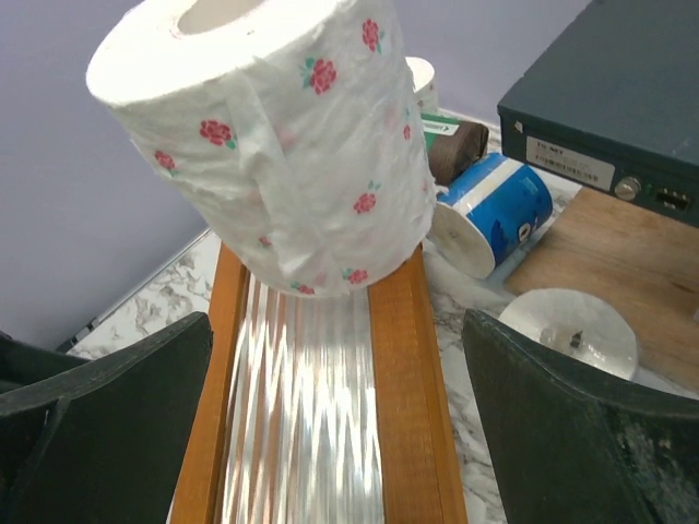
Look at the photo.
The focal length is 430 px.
<question>If your gaze crosses the photo side to side and lands on the top tier at <404, 371> earlier than the flower-printed roll at <273, 142>, which edge is it heading toward, left or right?</question>
<answer>left</answer>
<question>Suppose the top tier at <404, 371> stays put and the flower-printed roll at <273, 142> is blown away from it. Would the flower-printed roll at <273, 142> drift to the right in the photo?</question>
<answer>no</answer>
<question>Ranked by vertical place in the image, with rank 1 nearest the top edge, which of the top tier at <404, 371> or the flower-printed roll at <273, 142> has the lower-numbered rank?</question>
<answer>the flower-printed roll</answer>
